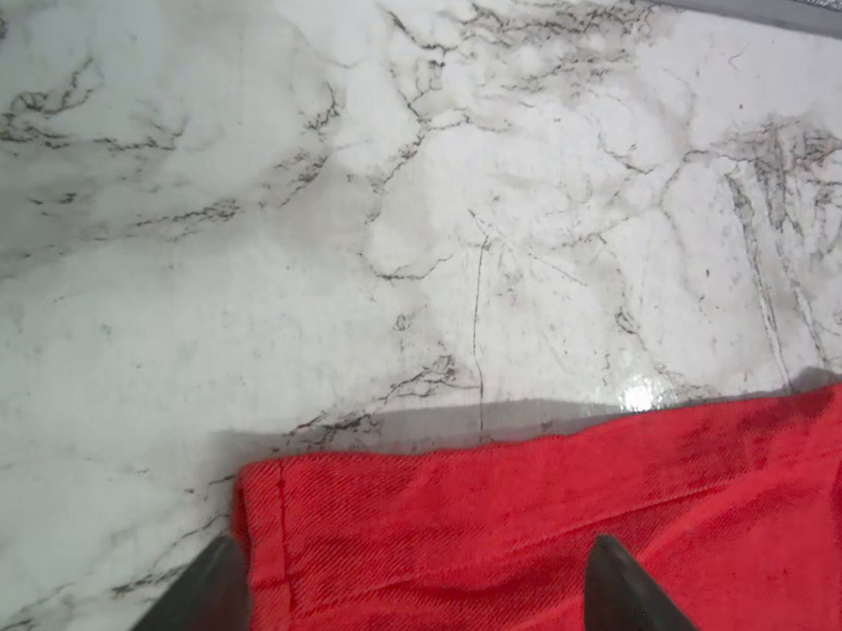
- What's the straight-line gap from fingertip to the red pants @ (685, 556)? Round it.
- 19 cm
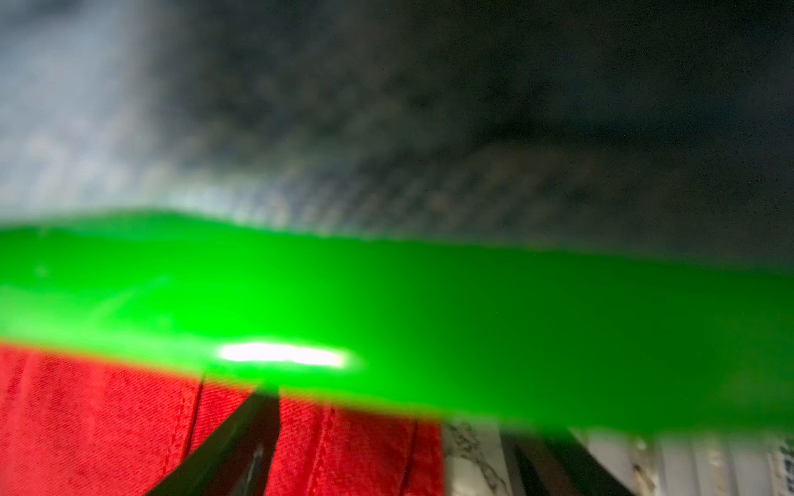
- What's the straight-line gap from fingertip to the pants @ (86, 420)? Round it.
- 16 cm
